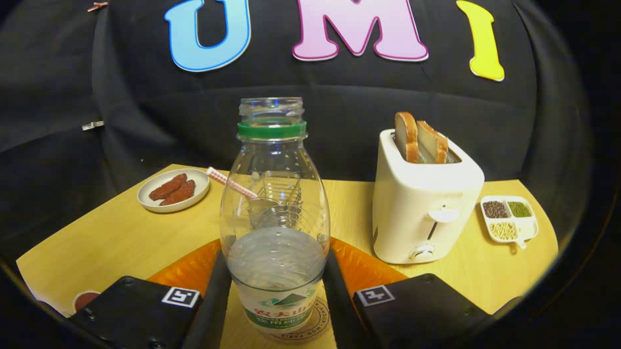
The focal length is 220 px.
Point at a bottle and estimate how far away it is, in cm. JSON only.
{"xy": [274, 224], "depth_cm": 8.9}
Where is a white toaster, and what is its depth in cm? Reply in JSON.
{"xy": [427, 193], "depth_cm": 17.9}
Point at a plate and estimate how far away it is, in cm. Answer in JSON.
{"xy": [197, 176], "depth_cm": 56.0}
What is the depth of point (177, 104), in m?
0.648
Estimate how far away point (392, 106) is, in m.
0.462
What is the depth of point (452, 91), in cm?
39.5
